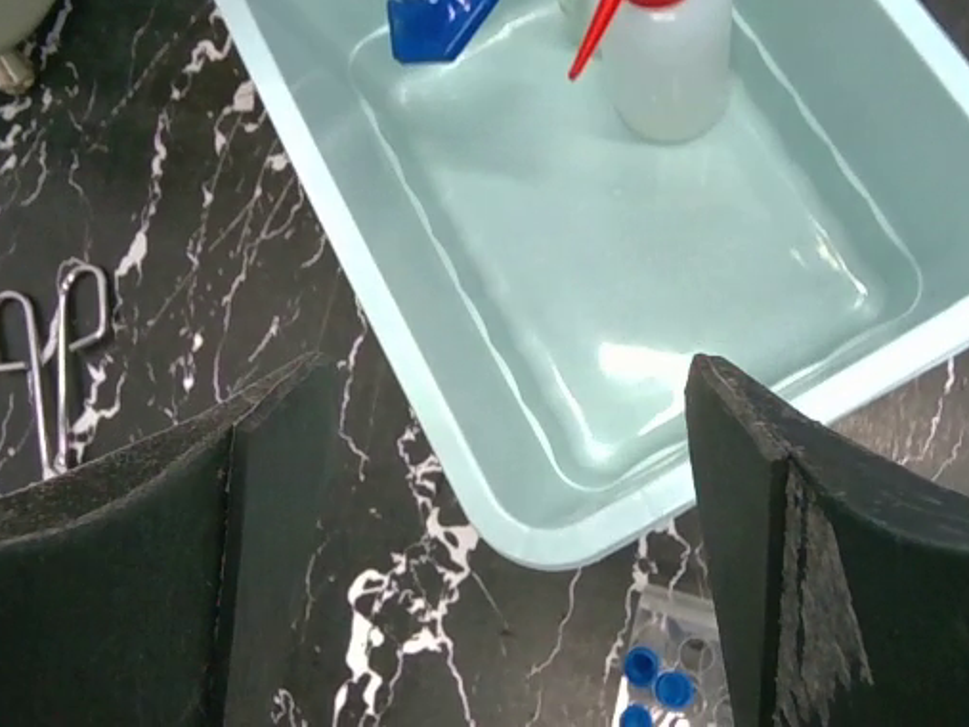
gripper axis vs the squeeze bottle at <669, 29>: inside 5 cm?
No
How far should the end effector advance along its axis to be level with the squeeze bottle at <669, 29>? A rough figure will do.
Counting only the direction the gripper points, the squeeze bottle at <669, 29> is ahead of the jaw tips by 20 cm.
